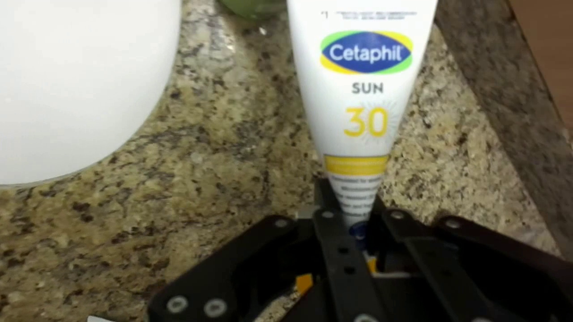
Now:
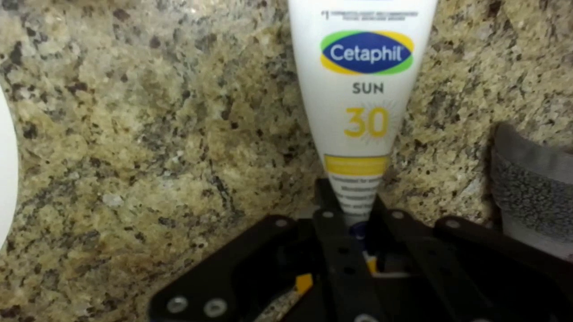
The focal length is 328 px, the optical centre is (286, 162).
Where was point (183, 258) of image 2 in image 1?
[216, 217]
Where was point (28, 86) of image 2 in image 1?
[190, 69]
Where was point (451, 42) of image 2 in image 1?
[431, 148]
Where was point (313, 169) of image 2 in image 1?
hidden
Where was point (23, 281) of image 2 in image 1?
[104, 188]
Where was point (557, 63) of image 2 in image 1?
[485, 187]
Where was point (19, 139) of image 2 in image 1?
[164, 96]
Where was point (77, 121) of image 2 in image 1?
[204, 101]
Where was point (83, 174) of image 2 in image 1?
[188, 134]
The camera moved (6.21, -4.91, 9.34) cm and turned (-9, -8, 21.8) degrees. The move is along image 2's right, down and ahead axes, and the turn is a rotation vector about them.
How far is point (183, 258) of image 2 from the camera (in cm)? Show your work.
In image 1: (216, 217)
Lens distortion: small
Corrected for the turn = (216, 217) rotated by (9, 8, -21.8) degrees = (278, 178)
Shift in x = 278 − 183 = 95 px
Pixels from centre = 278 − 286 = -8 px
Depth = (focal length × move right − pixels from centre × move ahead) / shift = (328 × 6.21 − (-8) × 9.34) / 95 = (2036.88 − (-74.72)) / 95 = 2111.6 / 95 = 22.2 cm
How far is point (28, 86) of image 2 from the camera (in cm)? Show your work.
In image 1: (190, 69)
Lens distortion: small
Corrected for the turn = (190, 69) rotated by (9, 8, -21.8) degrees = (196, 52)
Shift in x = 196 − 28 = 168 px
Pixels from centre = 196 − 286 = -90 px
Depth = (focal length × move right − pixels from centre × move ahead) / shift = (328 × 6.21 − (-90) × 9.34) / 168 = (2036.88 − (-840.6)) / 168 = 2877.48 / 168 = 17.1 cm
